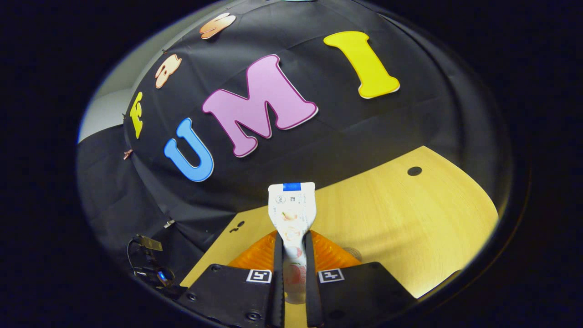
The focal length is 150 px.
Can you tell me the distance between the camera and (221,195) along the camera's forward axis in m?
0.708

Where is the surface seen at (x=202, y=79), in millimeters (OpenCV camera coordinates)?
(-345, -389, 385)

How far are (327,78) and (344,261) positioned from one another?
48.1 centimetres

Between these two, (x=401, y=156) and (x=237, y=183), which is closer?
(x=401, y=156)

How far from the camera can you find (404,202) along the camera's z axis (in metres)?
0.282

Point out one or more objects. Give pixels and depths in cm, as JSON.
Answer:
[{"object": "toothpaste", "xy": [291, 209], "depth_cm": 12.4}, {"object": "desktop", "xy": [410, 218], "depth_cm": 23.0}]

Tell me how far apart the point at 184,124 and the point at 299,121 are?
51.0 centimetres

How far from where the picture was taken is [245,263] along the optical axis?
0.253 ft

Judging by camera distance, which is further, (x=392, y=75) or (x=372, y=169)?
(x=372, y=169)

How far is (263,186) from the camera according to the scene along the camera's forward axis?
636mm

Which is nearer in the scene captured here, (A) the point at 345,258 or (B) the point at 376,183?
(A) the point at 345,258

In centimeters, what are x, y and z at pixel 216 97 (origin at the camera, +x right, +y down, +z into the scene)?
(-27.9, -29.5, 42.6)

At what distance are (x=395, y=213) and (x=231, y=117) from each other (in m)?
0.606

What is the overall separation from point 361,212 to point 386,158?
0.896 ft

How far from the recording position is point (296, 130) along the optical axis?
18.53 inches

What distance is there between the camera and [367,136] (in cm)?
44.6

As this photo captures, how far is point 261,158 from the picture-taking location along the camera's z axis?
55.2 cm

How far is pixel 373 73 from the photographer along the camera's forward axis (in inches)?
12.47
